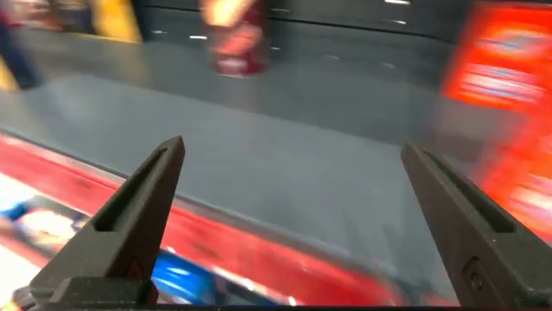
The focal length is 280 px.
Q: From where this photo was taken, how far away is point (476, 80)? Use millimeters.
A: That's 353 millimeters.
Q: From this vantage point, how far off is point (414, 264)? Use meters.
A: I'd estimate 0.196 meters.
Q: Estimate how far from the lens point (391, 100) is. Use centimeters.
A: Depth: 36.5 centimeters.
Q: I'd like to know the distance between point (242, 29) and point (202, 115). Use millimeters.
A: Around 140 millimeters.
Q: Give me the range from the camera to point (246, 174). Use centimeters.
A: Looks like 25.6 centimeters.
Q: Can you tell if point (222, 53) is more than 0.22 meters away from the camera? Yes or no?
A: Yes.
